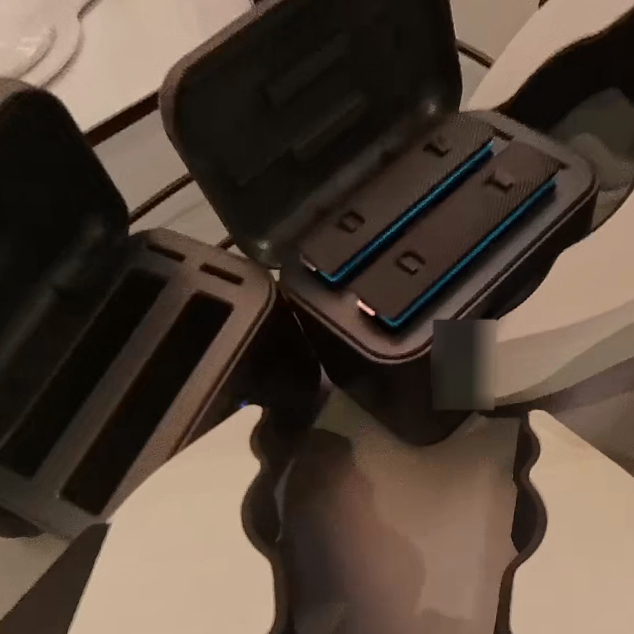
### the camera and the empty black charger located at (124,386) more than 30 cm apart? Yes or no?
No.

### the camera and the spot at pixel (458,503) more than 10 cm apart? Yes or no?
Yes.

### the camera and the spot at pixel (578,249) more than 20 cm apart? Yes or no?
No.

### the camera and the spot at pixel (150,413) more than 30 cm apart? Yes or no?
No.

### the camera and the spot at pixel (252,32) more than 20 cm apart? Yes or no?
No.

